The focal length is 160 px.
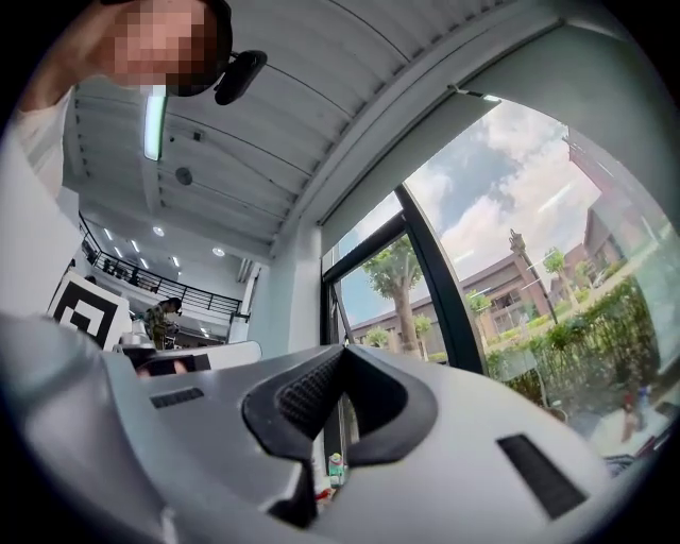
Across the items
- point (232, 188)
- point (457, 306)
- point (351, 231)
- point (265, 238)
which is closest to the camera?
point (457, 306)

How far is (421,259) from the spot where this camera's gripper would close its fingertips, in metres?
0.69

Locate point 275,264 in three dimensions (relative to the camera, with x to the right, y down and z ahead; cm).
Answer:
(-94.2, -5.8, 207.9)

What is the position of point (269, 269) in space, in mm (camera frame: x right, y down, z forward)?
(-1209, 17, 2424)

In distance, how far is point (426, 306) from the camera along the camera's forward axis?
68.8 cm

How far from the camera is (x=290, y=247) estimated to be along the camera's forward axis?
1635mm

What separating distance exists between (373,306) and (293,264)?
30.55 inches

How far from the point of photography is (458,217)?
0.63 m

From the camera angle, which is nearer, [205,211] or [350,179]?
[350,179]

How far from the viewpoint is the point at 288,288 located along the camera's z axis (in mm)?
1268

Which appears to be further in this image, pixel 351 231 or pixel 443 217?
pixel 351 231

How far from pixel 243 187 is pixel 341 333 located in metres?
1.85

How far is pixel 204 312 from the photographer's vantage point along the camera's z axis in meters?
5.07

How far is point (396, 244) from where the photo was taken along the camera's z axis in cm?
94.6

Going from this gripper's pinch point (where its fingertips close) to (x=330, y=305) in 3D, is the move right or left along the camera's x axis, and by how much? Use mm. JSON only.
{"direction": "left", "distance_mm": 106}

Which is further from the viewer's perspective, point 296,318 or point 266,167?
point 266,167

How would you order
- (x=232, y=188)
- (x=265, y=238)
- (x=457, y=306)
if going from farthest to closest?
(x=265, y=238), (x=232, y=188), (x=457, y=306)

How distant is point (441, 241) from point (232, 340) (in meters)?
5.75

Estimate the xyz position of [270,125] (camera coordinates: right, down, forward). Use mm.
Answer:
(-667, -1274, 1076)

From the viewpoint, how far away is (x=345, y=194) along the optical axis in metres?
1.41

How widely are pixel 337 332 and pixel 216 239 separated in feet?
6.75

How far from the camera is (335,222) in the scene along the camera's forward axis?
1.44 m

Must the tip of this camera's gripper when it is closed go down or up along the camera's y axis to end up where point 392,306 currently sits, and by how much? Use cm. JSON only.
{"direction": "down", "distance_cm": 15.9}

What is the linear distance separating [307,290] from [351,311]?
38.8cm

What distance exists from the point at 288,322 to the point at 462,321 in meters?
1.01

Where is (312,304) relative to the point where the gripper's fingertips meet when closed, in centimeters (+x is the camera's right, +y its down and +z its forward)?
(-24.3, 22.9, 111.2)

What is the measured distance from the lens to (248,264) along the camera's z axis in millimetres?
5778
